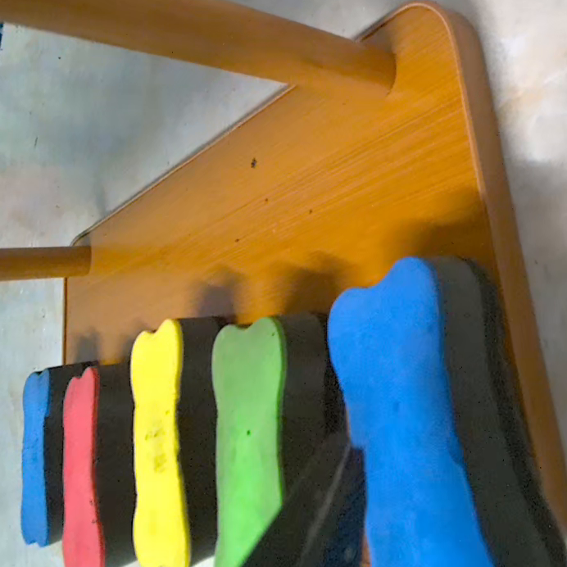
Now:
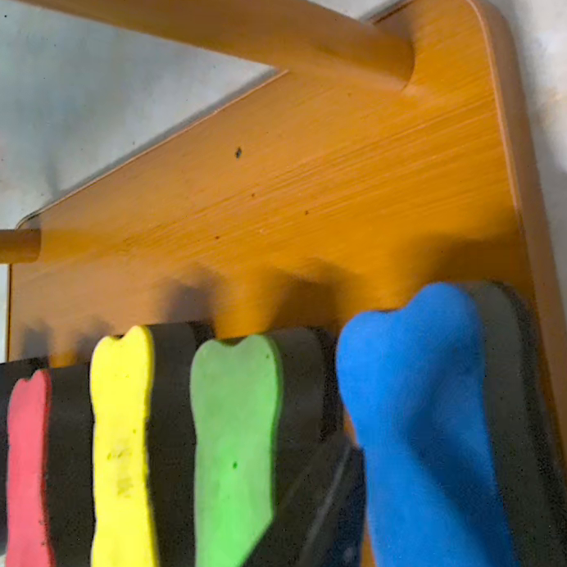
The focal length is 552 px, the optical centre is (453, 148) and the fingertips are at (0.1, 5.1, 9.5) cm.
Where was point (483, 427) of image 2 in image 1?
[445, 379]
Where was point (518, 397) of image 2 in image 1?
[480, 355]
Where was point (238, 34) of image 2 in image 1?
[235, 52]
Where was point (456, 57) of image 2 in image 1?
[430, 63]
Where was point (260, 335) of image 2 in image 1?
[267, 317]
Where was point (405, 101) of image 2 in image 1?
[389, 105]
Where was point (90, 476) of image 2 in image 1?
[131, 457]
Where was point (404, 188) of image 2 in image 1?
[390, 182]
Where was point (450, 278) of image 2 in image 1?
[420, 255]
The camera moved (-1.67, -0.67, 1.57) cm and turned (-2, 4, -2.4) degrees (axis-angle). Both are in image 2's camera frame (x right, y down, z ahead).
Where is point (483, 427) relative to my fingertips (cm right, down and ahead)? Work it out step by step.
Match in image 1: (445, 379)
Lens distortion: small
With the camera's turn undone = (445, 379) rotated by (2, -4, 2.4) degrees = (398, 356)
Parallax in x = 398 - 483 = -85 px
Pixels from centre = 398 - 453 = -55 px
Depth = (focal length * move right - pixels from centre * move ahead) / parallax = (552 * (-1.67) - (-55) * 1.57) / (-85) = (-921.84 - (-86.35)) / (-85) = -835.49 / (-85) = 9.8 cm
Right of the camera ≈ 0.5 cm
Down from the camera ≈ 4.6 cm
From the fingertips = (right, down, depth) - fingertips = (0.5, 4.6, 9.8) - (0.1, 5.1, 9.5) = (0.4, -0.5, 0.3) cm
Between the fingers? yes
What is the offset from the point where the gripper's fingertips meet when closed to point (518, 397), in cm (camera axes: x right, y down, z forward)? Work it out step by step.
Match in image 1: (480, 355)
Lens distortion: small
With the camera's turn undone = (480, 355) rotated by (2, -4, 2.4) degrees = (433, 333)
Parallax in x = 433 - 518 = -85 px
Pixels from centre = 433 - 453 = -20 px
Depth = (focal length * move right - pixels from centre * move ahead) / parallax = (552 * (-1.67) - (-20) * 1.57) / (-85) = (-921.84 - (-31.4)) / (-85) = -890.44 / (-85) = 10.5 cm
Right of the camera ≈ 1.2 cm
Down from the camera ≈ 4.4 cm
From the fingertips = (right, down, depth) - fingertips = (1.2, 4.4, 10.5) - (0.1, 5.1, 9.5) = (1.1, -0.7, 1.0) cm
Between the fingers? maybe
